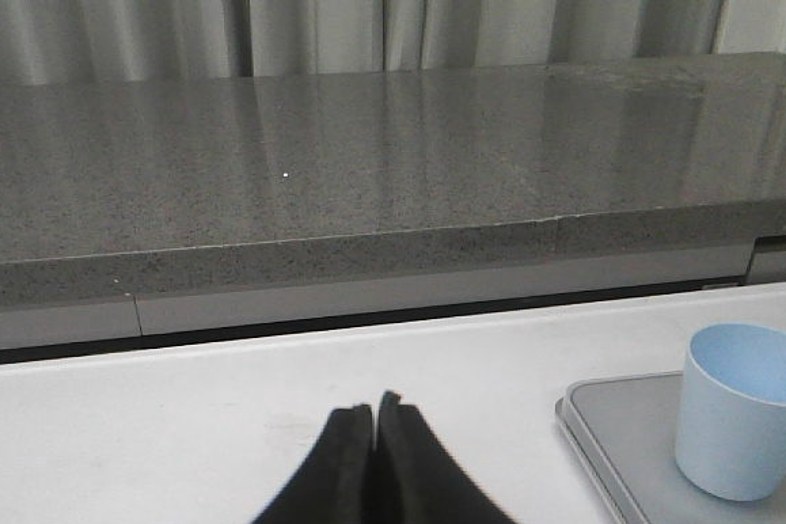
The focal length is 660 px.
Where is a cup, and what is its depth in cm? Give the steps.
Pixel: (741, 428)
Endpoints: (734, 500), (752, 324)
Size in pixels = √((752 − 734)² + (500 − 324)²) = 177 px
Real size ≈ 10.3 cm
Depth = focal length × real size ÷ size in pixels = 660 × 10.3 ÷ 177 = 38.4 cm
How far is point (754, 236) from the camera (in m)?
0.65
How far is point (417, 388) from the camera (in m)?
0.54
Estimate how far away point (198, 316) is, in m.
0.59
